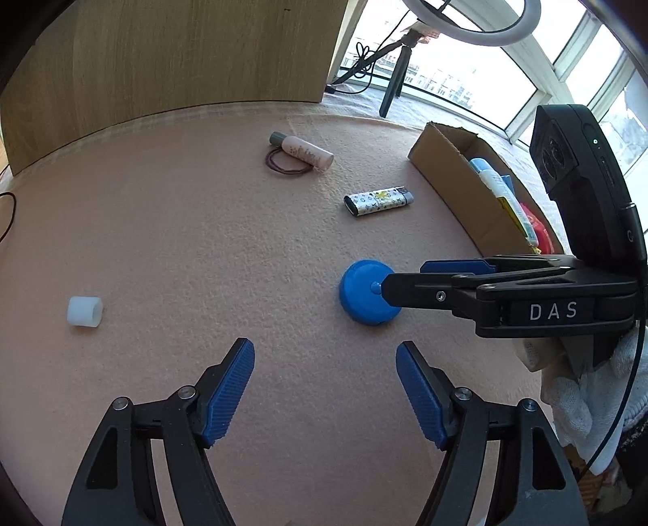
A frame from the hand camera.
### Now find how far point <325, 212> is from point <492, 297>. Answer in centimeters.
16.4 cm

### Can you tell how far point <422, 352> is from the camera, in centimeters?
17.9 cm

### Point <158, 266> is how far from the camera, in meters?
0.150 m

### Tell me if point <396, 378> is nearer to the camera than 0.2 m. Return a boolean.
true

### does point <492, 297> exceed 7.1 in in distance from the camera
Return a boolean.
false

